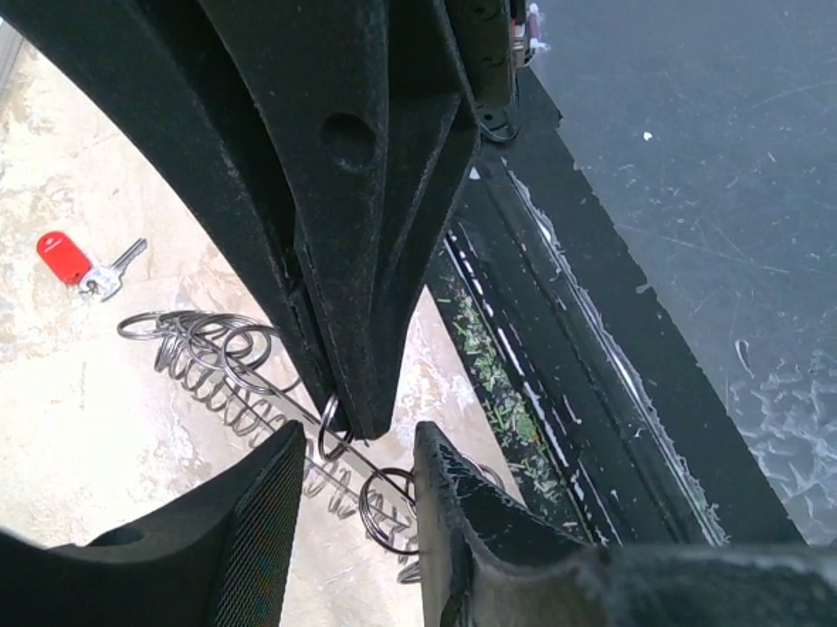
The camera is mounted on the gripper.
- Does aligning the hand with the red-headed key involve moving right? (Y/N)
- N.
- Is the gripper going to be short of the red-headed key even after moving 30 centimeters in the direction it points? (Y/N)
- N.
